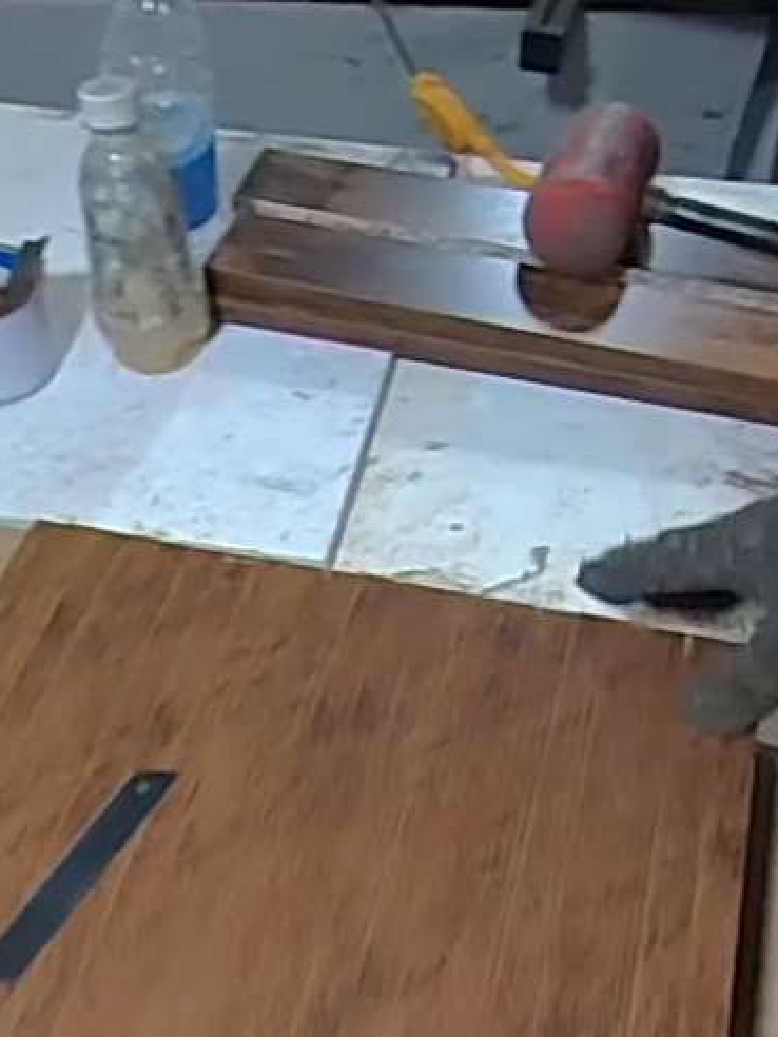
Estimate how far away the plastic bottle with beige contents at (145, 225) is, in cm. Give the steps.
Endpoints: (104, 76), (164, 374)
Actual size: about 16.8 cm
Size in the image = sqrt((164 - 104)^2 + (374 - 76)^2) = 304 px
Focal length: about 1330 px
Distance from the camera = focal length * actual size / size in the image = 1330 * 16.8 / 304 = 73.5 cm
